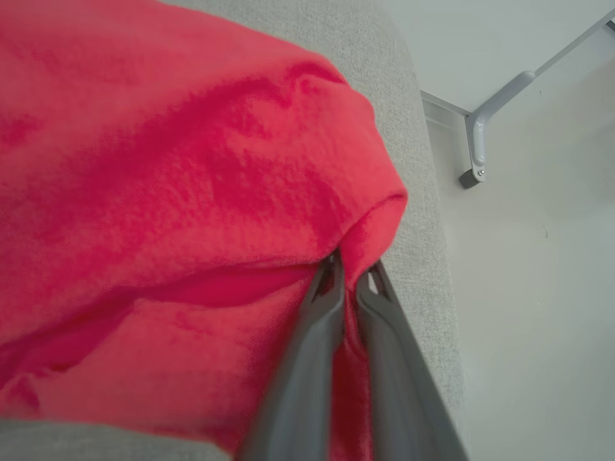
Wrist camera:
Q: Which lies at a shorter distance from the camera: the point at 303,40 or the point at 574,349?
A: The point at 303,40.
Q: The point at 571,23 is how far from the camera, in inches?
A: 22.9 inches.
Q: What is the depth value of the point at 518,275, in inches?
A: 28.9 inches.
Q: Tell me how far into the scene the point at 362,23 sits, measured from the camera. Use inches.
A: 11.1 inches.
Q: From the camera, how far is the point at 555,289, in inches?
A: 30.7 inches.
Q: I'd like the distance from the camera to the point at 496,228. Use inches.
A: 28.9 inches.
